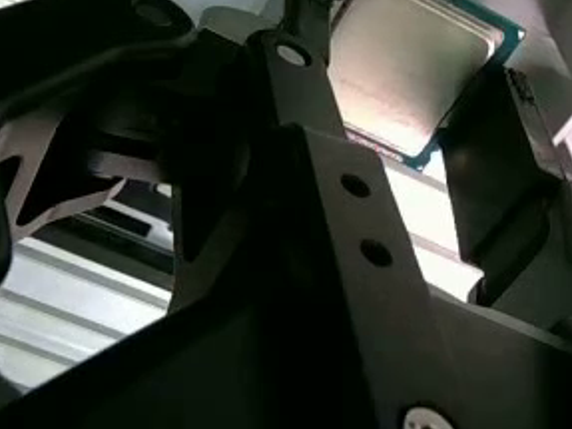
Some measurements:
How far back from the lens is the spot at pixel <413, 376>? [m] approximately 0.069 m
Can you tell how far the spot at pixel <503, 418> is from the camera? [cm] approximately 7.8 cm
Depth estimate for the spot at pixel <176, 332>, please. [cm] approximately 7.4 cm
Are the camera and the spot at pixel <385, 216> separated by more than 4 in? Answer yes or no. no
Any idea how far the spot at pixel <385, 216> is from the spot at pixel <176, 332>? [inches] approximately 1.0 in
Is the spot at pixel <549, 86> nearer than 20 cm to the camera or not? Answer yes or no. no
